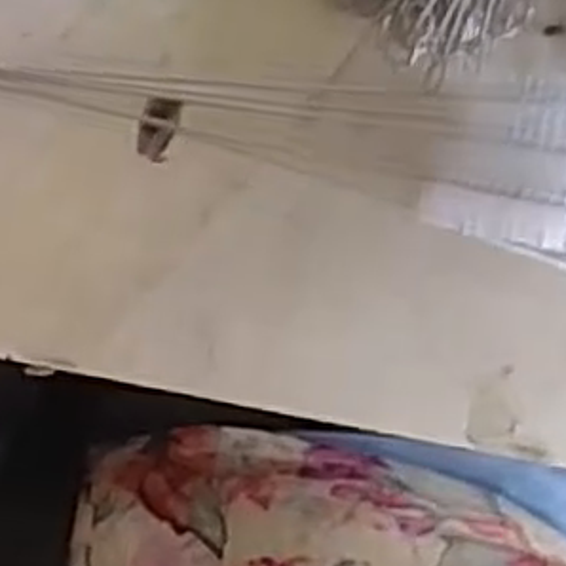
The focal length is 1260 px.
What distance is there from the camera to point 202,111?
1.068ft

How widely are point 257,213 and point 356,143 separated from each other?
0.03 meters

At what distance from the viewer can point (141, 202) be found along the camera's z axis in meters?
0.32

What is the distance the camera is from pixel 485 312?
0.34m

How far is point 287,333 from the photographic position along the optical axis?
1.088 ft

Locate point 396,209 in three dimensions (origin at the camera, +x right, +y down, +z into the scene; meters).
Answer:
(0.030, -0.019, 0.330)

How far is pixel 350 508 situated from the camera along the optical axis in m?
0.35

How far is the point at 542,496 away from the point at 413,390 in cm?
10.4

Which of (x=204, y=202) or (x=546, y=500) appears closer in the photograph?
(x=204, y=202)

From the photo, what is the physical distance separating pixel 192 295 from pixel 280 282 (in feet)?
0.08

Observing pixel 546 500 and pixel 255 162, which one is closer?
pixel 255 162

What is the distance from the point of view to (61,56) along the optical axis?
12.69 inches

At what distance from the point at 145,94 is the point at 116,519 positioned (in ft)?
0.37

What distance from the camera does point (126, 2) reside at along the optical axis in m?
0.33

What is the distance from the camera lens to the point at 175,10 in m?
0.33

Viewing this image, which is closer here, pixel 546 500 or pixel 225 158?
pixel 225 158

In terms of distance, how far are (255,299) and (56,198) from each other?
0.189 ft

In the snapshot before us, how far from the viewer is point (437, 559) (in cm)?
34.7

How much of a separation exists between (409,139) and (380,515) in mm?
104

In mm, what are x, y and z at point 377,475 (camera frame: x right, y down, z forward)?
(27, 56, 372)

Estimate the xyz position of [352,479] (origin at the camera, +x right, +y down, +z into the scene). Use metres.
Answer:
(0.020, 0.056, 0.364)
